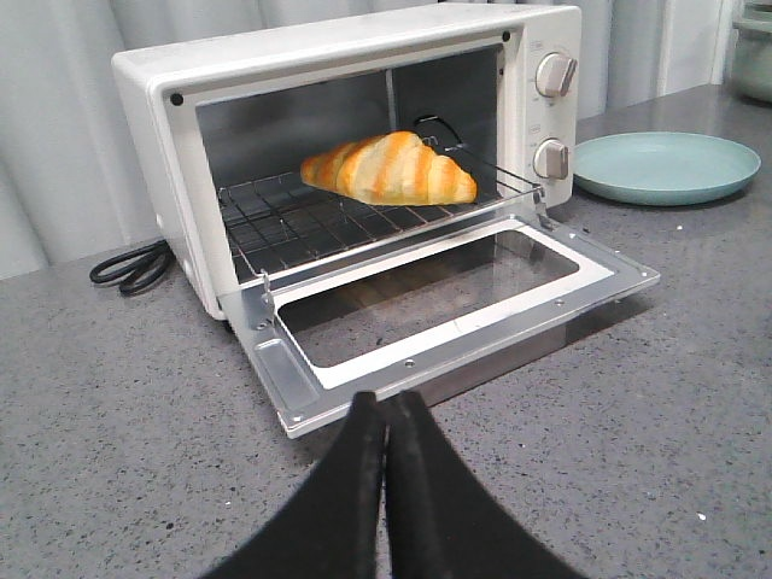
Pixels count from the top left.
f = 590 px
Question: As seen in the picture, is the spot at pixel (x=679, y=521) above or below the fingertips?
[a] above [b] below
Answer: [b]

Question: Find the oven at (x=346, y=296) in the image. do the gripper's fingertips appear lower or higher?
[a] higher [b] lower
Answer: [b]

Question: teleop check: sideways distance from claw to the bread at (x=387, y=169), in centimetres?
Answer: 0.6 cm right

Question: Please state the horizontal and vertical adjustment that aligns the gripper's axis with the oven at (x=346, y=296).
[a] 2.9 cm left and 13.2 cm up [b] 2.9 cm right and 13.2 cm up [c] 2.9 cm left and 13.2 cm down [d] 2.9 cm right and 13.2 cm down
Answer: [c]

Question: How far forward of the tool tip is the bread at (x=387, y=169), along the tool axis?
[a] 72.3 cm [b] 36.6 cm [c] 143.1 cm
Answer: [b]

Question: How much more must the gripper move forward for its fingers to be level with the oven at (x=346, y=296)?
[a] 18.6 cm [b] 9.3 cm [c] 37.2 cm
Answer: [c]

